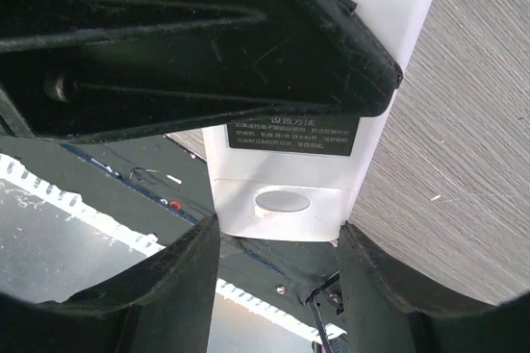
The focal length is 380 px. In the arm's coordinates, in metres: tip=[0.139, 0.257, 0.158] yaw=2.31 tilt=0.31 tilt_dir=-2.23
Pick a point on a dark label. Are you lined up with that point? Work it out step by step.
Dark label: pixel (302, 135)
Going straight down, the gripper lands at: (279, 226)
Error right in the picture ≈ 0.008 m
Error up in the picture ≈ 0.049 m
Picture right, in the arm's axes = (cos(yaw), sin(yaw)) = (cos(2.31), sin(2.31)) = (-0.674, 0.739)
Picture up, in the arm's axes = (-sin(yaw), cos(yaw)) = (-0.739, -0.674)
Move = error right × picture right + error up × picture up = 0.008 × (-0.674, 0.739) + 0.049 × (-0.739, -0.674) = (-0.042, -0.027) m
New position = tip + move = (0.139, 0.257) + (-0.042, -0.027) = (0.097, 0.230) m
Length of the move = √((-0.042)² + (-0.027)²) = 0.050 m
Lined up (within 0.02 m)? 0.050 ≥ 0.02, so no
